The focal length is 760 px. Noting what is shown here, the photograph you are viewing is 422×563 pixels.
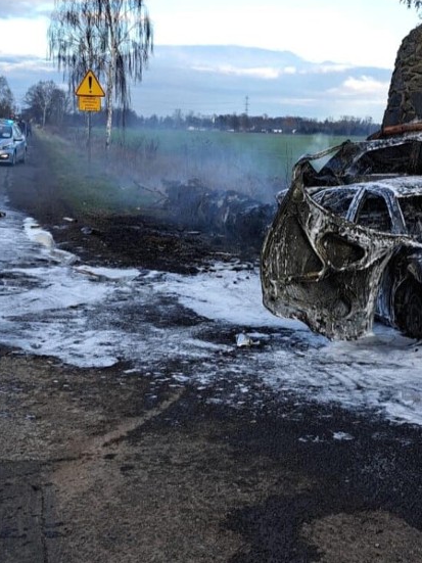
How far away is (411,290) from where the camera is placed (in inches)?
258

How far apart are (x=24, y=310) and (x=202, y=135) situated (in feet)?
85.8

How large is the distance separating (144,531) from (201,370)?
240 cm

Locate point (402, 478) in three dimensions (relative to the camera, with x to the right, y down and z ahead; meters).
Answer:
(1.03, 1.06, 4.10)

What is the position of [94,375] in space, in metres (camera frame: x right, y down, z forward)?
(-0.85, 0.68, 5.79)

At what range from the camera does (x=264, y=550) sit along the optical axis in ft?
11.2

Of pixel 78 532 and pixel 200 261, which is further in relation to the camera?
pixel 200 261

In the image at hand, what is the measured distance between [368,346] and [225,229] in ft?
23.0

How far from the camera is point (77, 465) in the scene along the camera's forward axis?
14.1 feet

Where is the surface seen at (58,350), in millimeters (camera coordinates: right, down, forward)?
(-1217, 552, 6372)

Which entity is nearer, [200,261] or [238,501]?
[238,501]

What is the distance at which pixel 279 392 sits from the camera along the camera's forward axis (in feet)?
18.0

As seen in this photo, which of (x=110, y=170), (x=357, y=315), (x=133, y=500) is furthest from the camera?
(x=110, y=170)

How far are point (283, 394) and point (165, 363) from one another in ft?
3.62

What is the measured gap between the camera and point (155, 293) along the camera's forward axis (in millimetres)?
8540

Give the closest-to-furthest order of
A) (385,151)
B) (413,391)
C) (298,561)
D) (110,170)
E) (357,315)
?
(298,561), (413,391), (357,315), (385,151), (110,170)

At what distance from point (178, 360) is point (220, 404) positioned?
1.01 m

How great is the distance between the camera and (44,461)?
4.34 m

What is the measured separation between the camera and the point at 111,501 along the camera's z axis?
12.8 ft

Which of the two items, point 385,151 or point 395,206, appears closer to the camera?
point 395,206

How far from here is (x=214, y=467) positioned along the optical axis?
4274 millimetres

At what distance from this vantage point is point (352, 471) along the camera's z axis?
419cm

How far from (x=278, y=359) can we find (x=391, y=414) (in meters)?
1.43
